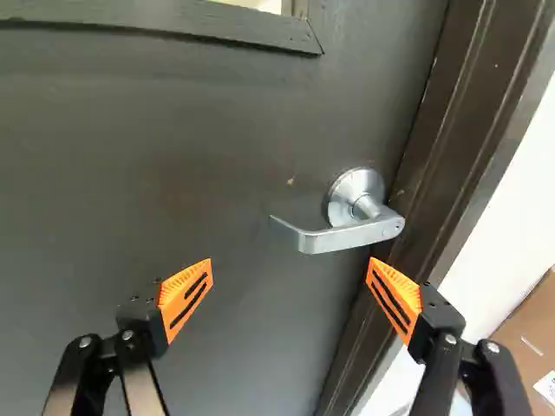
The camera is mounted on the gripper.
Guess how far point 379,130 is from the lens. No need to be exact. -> 0.24 m
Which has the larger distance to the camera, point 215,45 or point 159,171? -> Point 159,171
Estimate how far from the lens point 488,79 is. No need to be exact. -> 0.18 m
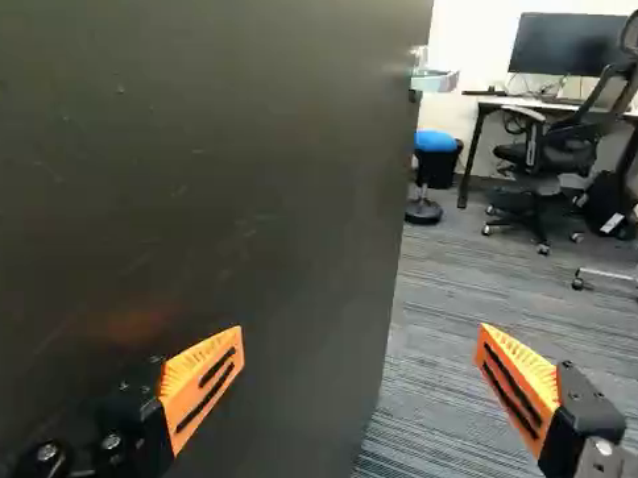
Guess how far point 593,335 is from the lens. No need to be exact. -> 1.26 m
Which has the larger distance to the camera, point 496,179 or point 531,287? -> Point 496,179
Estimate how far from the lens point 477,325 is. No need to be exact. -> 1.36 m
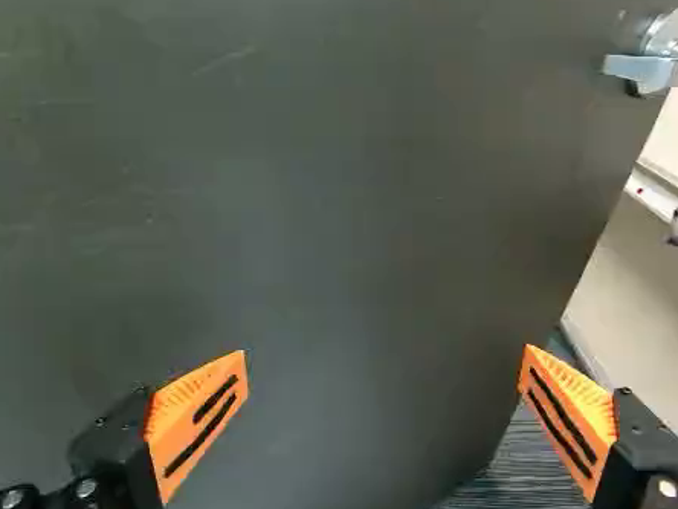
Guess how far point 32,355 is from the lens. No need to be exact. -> 0.26 m
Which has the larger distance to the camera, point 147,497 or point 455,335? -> Point 455,335
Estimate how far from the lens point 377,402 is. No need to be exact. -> 0.49 m
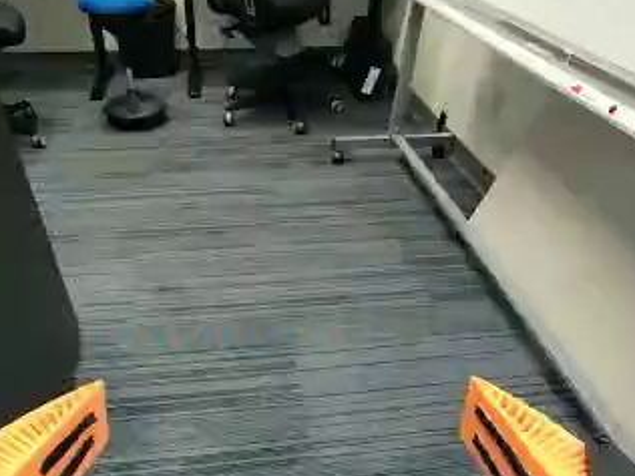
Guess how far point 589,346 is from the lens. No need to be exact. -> 1.21 m
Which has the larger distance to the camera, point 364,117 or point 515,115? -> Point 364,117
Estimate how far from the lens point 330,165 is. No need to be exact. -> 2.21 m
